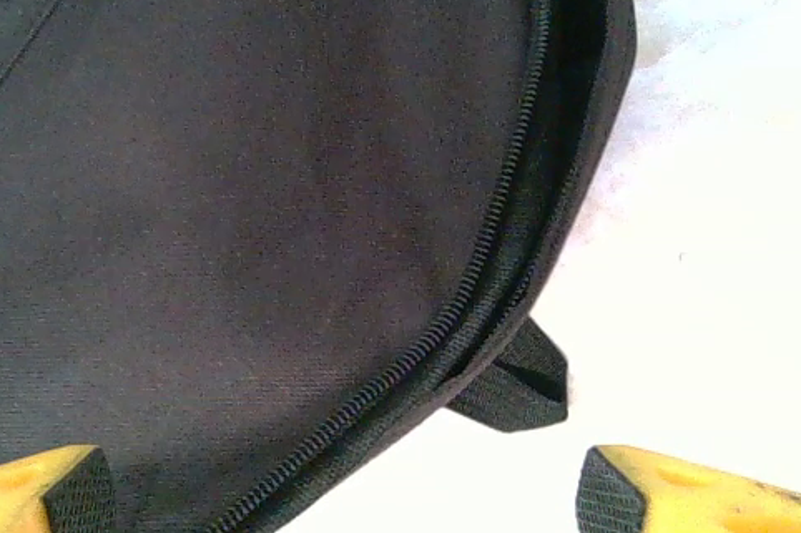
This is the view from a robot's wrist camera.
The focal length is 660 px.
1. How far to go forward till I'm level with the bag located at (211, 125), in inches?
Approx. 4.2 in.
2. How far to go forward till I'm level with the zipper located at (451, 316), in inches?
Approx. 2.3 in.
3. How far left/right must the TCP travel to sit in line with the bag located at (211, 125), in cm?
For the bag located at (211, 125): 3.6 cm to the left.
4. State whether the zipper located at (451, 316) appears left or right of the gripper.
The zipper located at (451, 316)? right.
